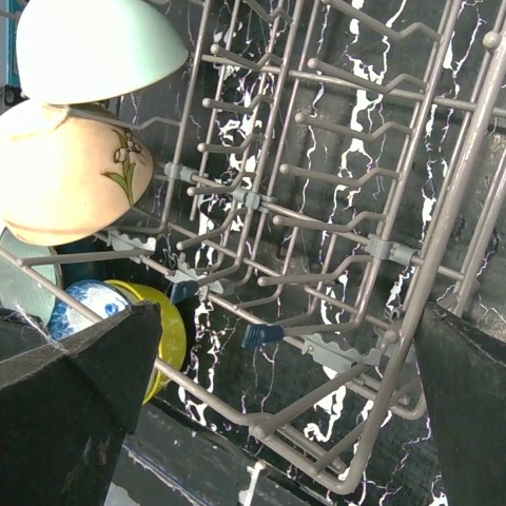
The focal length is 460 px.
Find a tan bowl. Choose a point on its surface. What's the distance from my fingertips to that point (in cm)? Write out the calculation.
Where the fingertips would meet: at (283, 311), depth ≈ 14.9 cm
Tan bowl: at (65, 163), depth ≈ 30.3 cm
Forward = object depth − fingertip depth = 30.3 − 14.9 = 15.4 cm
Right of the fingertips ≈ -15.3 cm
Down from the fingertips ≈ -8.0 cm
Total distance = √(forward² + right² + down²) = √(15.4² + (-15.3)² + (-8.0)²) = 23.1 cm
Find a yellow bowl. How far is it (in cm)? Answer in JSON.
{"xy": [174, 331], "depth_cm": 40.0}
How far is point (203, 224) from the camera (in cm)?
40.4
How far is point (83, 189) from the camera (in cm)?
30.9
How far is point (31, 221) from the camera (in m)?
0.304
